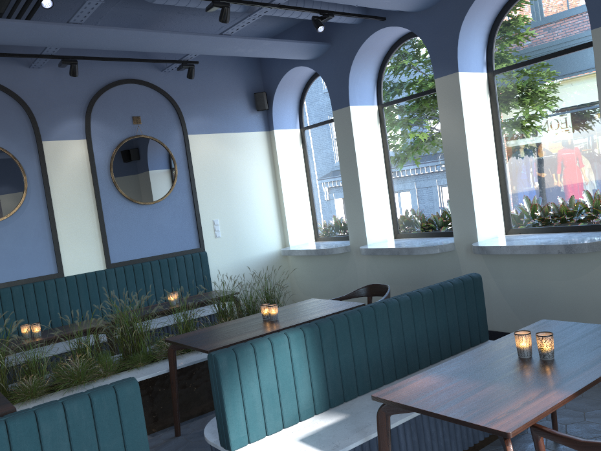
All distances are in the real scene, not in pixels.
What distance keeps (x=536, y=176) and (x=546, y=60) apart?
1.10m

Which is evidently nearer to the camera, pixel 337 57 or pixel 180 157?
pixel 337 57

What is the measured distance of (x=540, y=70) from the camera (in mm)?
5469

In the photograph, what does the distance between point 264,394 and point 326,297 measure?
15.7 feet

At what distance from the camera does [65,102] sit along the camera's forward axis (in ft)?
21.6

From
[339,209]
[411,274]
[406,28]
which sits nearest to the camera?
[406,28]

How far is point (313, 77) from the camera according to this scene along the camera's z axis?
8.07 m

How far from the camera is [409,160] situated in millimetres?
6907

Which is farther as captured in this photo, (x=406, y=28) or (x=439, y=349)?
(x=406, y=28)

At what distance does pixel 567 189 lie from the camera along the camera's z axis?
5.42 m

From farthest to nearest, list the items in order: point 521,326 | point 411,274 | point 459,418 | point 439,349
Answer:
point 411,274 > point 521,326 > point 439,349 > point 459,418

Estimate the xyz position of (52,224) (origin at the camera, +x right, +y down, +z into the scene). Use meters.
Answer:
(-2.76, -0.01, 6.41)

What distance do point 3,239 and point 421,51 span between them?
5029 mm

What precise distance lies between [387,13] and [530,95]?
176cm

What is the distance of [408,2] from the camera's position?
5515 mm

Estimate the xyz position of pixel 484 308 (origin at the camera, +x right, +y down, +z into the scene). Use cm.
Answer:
(134, 60, 415)

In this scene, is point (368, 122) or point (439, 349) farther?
point (368, 122)

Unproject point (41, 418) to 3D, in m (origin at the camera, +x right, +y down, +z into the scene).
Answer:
(-1.06, 0.79, 2.34)

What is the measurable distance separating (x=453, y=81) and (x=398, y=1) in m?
0.93

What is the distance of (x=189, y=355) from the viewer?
4.86 metres

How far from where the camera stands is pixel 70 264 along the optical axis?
654cm

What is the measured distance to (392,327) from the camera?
3577 mm

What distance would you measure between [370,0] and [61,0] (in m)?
3.01
